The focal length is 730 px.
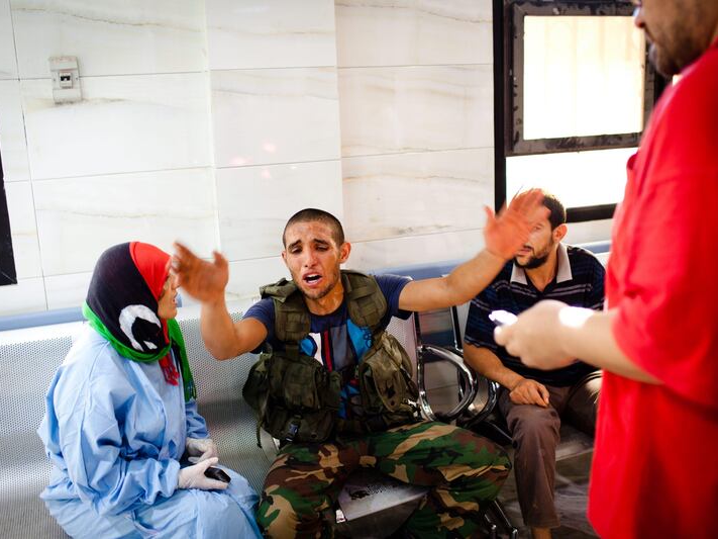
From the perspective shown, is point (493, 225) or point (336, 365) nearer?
point (493, 225)

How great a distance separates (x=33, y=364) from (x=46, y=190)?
0.97m

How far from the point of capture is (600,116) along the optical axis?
486cm

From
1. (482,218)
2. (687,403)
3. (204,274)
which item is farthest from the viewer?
(482,218)

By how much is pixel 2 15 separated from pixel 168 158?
0.98 metres

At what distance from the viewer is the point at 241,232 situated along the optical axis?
380 cm

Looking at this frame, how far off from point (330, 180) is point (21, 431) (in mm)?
1915

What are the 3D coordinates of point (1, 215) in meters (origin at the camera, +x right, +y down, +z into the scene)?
(-1.75, -0.26, 3.55)

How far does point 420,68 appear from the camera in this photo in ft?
13.9

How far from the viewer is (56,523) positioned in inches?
107

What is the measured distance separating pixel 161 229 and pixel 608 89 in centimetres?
303

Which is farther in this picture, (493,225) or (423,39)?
(423,39)

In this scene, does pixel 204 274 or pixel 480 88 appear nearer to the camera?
pixel 204 274

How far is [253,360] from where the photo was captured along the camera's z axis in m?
3.41

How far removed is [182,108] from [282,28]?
0.65m

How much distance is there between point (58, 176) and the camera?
3.58 m

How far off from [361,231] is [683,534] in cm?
308

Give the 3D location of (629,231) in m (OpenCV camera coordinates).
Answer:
(0.44, -0.06, 1.20)

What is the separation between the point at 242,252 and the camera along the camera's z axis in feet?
12.6

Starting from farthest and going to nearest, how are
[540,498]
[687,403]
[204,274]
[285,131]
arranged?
1. [285,131]
2. [540,498]
3. [204,274]
4. [687,403]

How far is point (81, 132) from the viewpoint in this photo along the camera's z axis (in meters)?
3.58

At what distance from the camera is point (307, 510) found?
2724 millimetres

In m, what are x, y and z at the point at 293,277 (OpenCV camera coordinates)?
(-0.28, 0.03, 3.07)
